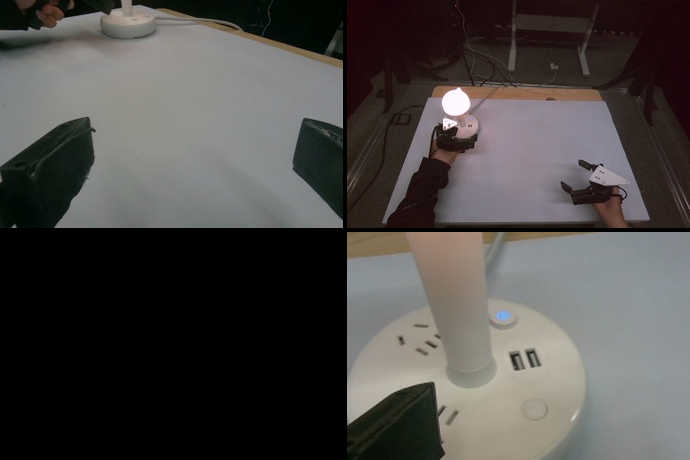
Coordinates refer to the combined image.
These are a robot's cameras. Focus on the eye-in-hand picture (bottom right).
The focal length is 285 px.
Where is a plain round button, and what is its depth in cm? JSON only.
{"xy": [533, 408], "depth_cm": 13.3}
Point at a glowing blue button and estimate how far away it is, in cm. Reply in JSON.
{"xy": [503, 318], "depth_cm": 16.3}
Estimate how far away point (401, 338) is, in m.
0.149
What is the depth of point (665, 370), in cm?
19.5
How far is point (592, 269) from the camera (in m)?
0.260
